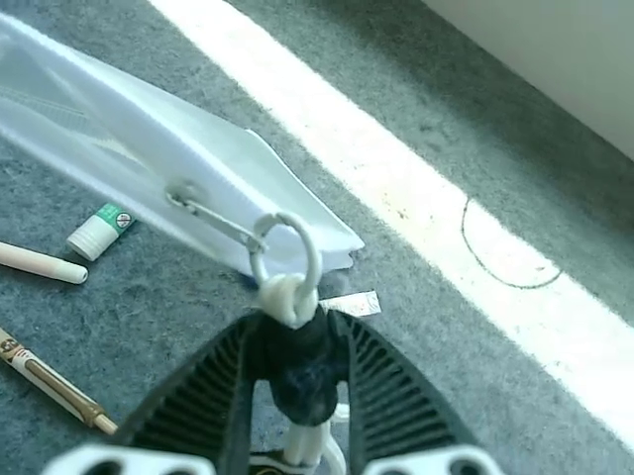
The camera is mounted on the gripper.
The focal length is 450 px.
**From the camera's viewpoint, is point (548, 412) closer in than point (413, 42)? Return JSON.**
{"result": true}

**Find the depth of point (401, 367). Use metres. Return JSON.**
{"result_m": 0.100}

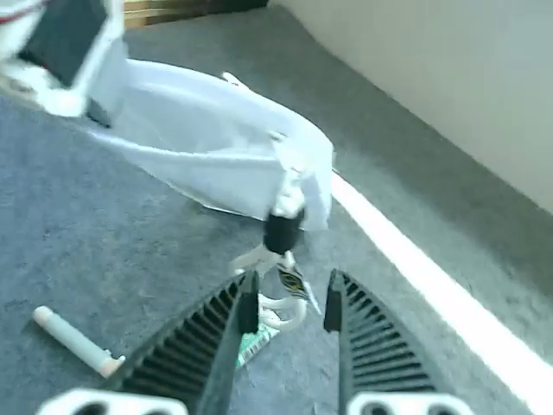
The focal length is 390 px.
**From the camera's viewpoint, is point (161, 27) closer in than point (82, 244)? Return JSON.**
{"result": false}

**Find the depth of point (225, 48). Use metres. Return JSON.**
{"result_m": 0.572}

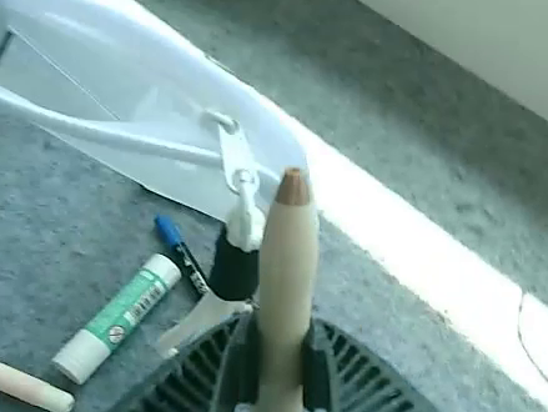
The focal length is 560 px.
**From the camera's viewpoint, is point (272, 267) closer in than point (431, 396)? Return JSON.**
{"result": true}

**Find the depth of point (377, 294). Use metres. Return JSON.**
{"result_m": 0.353}

